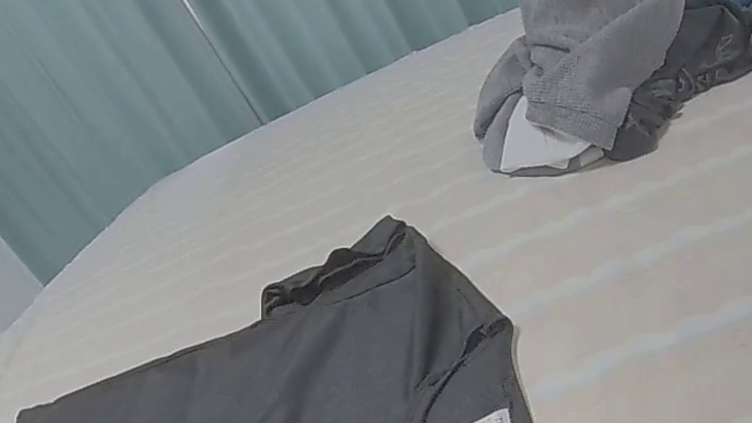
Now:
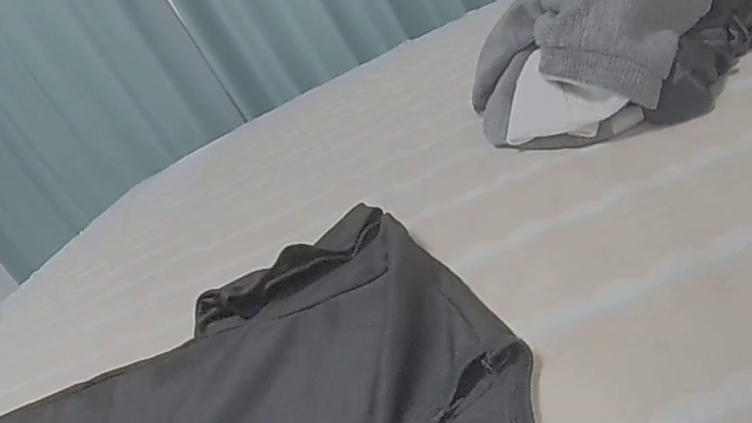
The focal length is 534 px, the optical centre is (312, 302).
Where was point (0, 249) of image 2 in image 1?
[19, 244]
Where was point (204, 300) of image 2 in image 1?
[269, 290]
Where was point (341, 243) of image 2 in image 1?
[374, 246]
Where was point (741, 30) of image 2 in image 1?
[688, 79]
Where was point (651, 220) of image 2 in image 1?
[598, 237]
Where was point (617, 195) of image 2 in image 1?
[578, 216]
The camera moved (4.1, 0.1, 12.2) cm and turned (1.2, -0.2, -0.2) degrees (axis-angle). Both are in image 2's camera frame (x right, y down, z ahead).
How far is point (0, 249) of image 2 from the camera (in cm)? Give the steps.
In image 1: (19, 244)
Lens distortion: too large to triangulate
Estimated depth ≈ 246.2 cm
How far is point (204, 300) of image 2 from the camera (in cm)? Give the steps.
In image 1: (269, 290)
Lens distortion: small
Without the rotation = (269, 290) rotated by (-1.2, 0.2, 0.2) degrees = (271, 301)
Disparity in x = 271 - 204 = 67 px
Pixels from centre = 271 - 312 = -41 px
Depth = (focal length · move right - pixels from centre · move ahead) / disparity = (534 · 4.1 - (-41) · 12.2) / 67 = (2189.4 - (-500.2)) / 67 = 2689.6 / 67 = 40.1 cm
